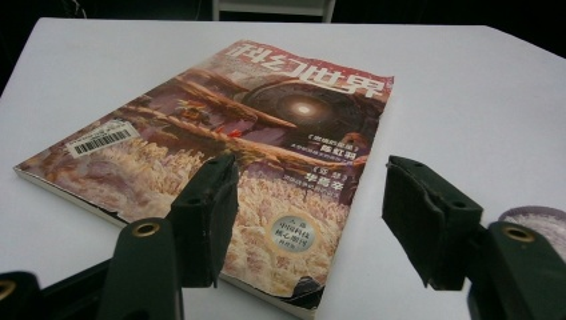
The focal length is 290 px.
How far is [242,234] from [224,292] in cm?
3.0

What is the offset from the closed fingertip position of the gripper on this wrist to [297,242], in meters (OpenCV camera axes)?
(-0.002, 0.036, 0.041)

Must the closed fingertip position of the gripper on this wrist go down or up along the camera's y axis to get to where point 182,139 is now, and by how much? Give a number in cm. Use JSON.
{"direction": "up", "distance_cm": 2.2}

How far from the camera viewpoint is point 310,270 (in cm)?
14.3

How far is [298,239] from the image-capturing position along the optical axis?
156 millimetres

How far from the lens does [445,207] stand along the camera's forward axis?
71 mm

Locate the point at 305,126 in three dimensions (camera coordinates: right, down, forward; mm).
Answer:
(18, -28, 235)

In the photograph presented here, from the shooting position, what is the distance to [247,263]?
0.467 ft

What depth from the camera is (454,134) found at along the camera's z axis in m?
0.27

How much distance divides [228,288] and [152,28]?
336 mm

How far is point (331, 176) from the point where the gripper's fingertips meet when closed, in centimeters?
8.5

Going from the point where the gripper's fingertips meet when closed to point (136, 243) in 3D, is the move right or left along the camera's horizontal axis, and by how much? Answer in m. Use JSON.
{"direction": "left", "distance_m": 0.041}

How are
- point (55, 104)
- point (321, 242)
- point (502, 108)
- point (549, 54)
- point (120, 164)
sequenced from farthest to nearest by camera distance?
point (549, 54), point (502, 108), point (55, 104), point (120, 164), point (321, 242)

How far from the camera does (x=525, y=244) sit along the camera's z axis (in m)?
0.06

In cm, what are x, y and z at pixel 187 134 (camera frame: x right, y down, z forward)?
(-6.9, -1.9, 20.8)

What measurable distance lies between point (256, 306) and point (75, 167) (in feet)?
0.44

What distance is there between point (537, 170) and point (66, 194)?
353mm

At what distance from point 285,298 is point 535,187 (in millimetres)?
230

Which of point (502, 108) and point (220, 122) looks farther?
point (502, 108)

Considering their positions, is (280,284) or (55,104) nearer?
(280,284)

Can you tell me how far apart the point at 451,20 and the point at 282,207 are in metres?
1.57

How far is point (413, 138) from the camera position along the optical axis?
0.26m

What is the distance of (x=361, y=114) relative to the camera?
10.00 inches

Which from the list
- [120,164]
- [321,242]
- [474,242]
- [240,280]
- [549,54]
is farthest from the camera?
[549,54]

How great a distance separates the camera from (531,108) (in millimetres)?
340

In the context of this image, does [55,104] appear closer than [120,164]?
No

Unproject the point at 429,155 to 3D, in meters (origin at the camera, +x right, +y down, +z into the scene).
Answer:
(0.122, -0.004, 0.242)
